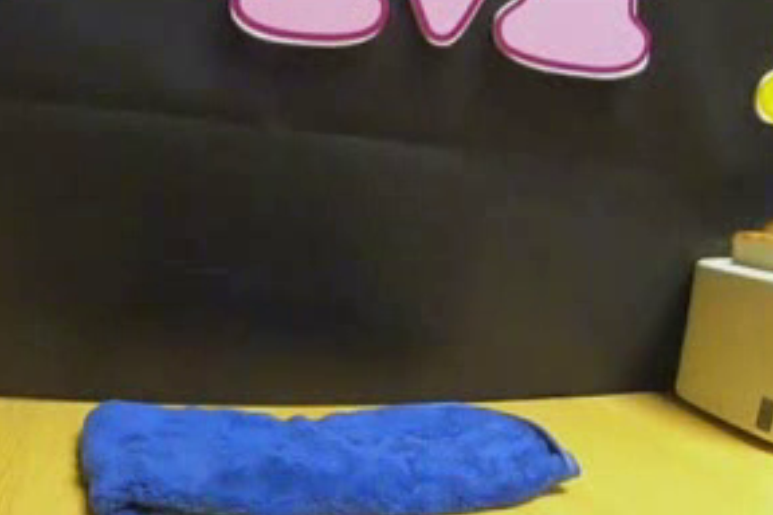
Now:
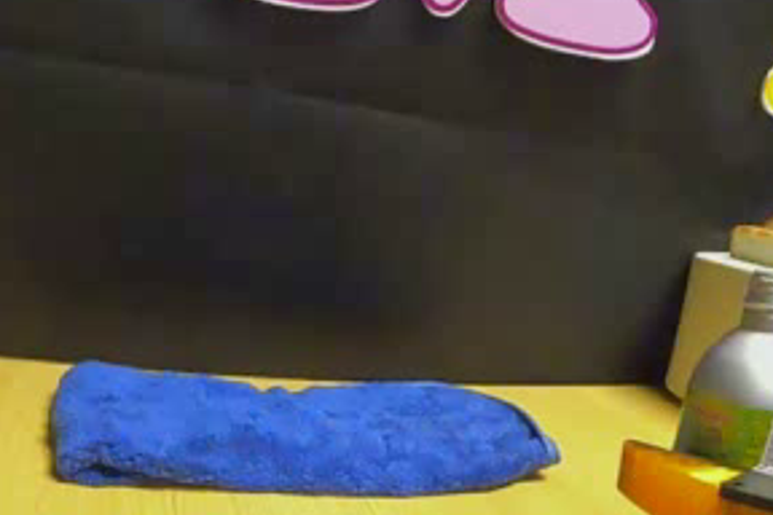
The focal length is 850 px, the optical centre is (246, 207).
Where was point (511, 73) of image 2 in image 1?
[511, 98]
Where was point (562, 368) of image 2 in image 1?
[574, 382]
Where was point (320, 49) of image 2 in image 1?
[325, 84]
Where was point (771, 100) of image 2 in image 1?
[765, 108]
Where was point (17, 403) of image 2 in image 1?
[45, 446]
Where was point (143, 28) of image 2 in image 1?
[150, 71]
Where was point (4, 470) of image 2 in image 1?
[39, 513]
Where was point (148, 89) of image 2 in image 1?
[157, 130]
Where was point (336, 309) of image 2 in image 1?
[352, 336]
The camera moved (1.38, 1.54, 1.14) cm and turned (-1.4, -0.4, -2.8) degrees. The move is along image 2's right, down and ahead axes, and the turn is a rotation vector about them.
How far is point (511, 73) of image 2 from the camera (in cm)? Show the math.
Match in image 1: (511, 98)
Lens distortion: too large to triangulate
Depth ≈ 66.6 cm
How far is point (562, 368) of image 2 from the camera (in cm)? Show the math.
Match in image 1: (574, 382)
Lens distortion: too large to triangulate
Depth ≈ 76.4 cm
